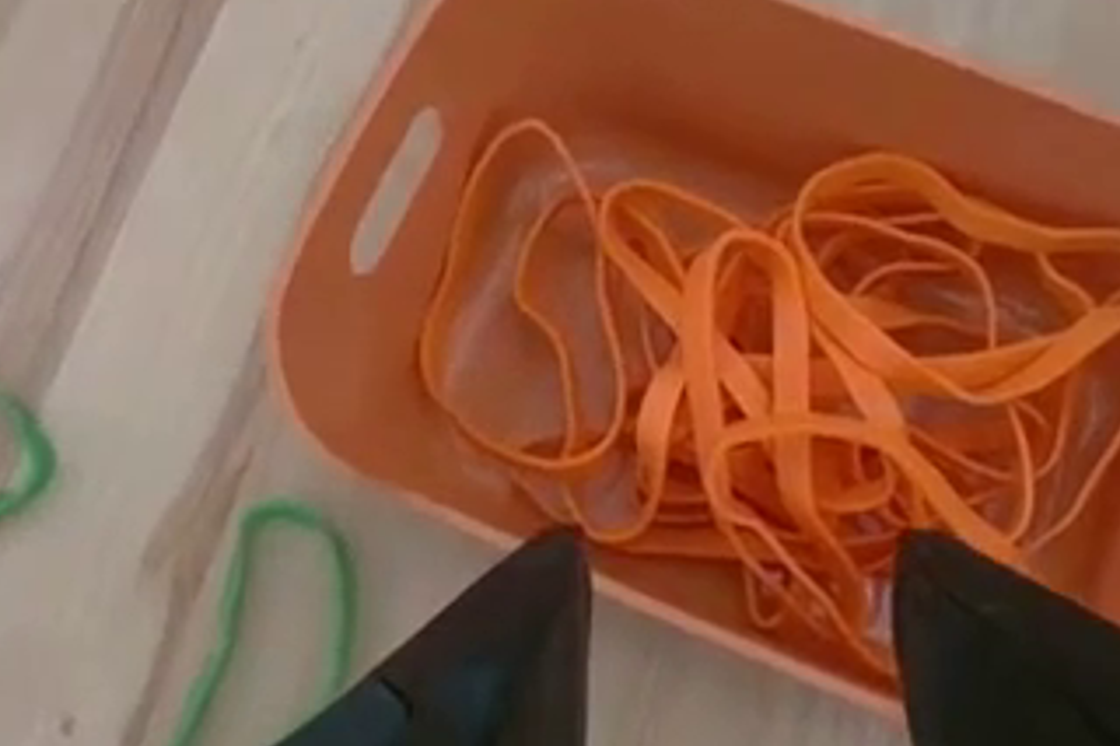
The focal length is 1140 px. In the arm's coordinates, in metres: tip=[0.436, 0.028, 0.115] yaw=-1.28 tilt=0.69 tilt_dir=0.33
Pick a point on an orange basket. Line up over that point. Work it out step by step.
Orange basket: at (806, 309)
Where the gripper would land: (707, 681)
Gap right in the picture ≈ 0.017 m
Gap up in the picture ≈ 0.061 m
Picture right, in the arm's axes = (cos(yaw), sin(yaw)) = (cos(-1.28), sin(-1.28)) = (0.287, -0.958)
Picture up, in the arm's axes = (-sin(yaw), cos(yaw)) = (0.958, 0.287)
Move = gap right · picture right + gap up · picture up = 0.017 · (0.287, -0.958) + 0.061 · (0.958, 0.287) = (0.063, 0.001) m
Goal = tip + move = (0.436, 0.028) + (0.063, 0.001) = (0.499, 0.029) m
Length of the move = √(0.063² + 0.001²) = 0.063 m
Lined up before the move (within 0.02 m)? 0.063 ≥ 0.02, so no
